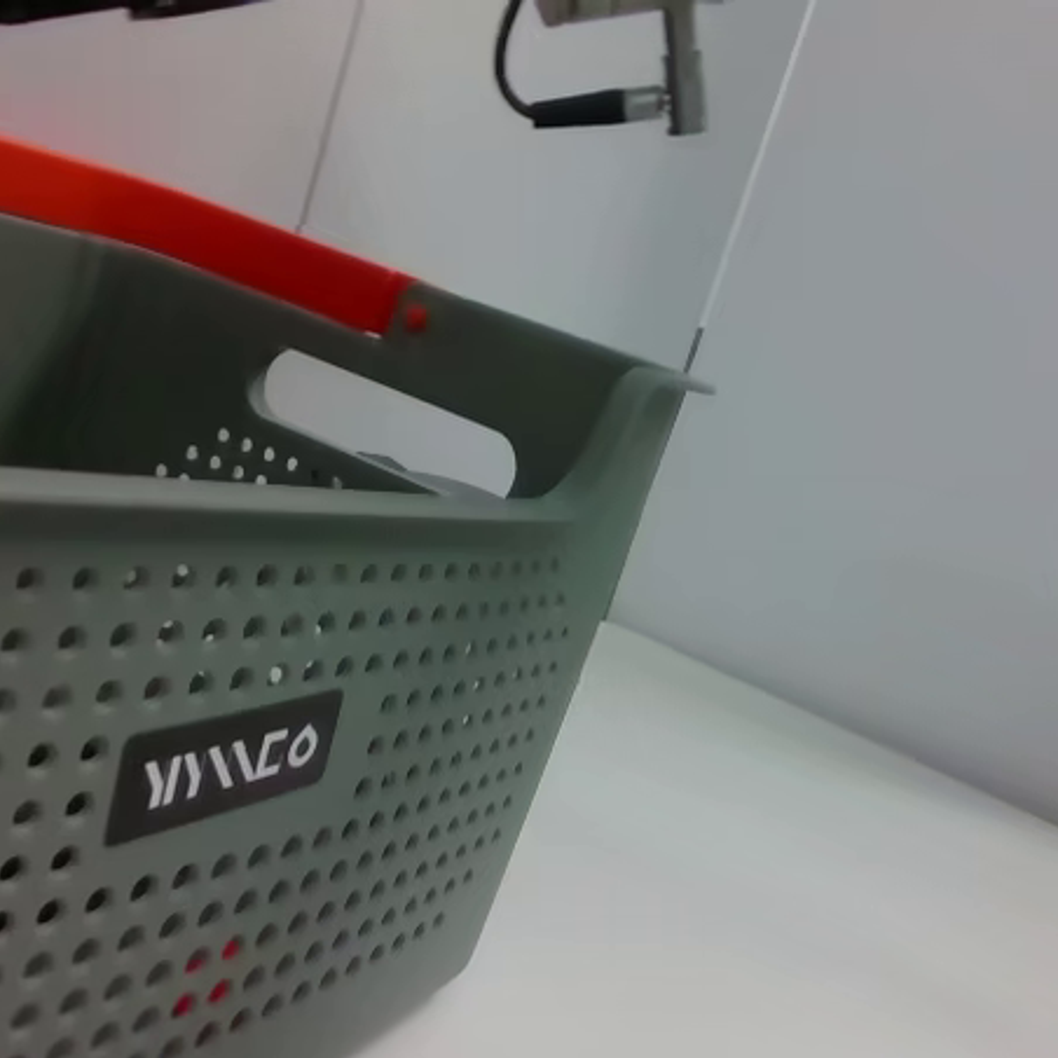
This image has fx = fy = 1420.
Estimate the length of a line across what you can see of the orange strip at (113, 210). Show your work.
Physical span ≈ 2.2 cm
Edges: (105, 238), (124, 177)
Span in pixels = √((124 - 105)² + (238 - 177)²) = 64 px
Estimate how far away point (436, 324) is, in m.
0.471
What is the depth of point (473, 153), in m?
0.691
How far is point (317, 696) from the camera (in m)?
0.289
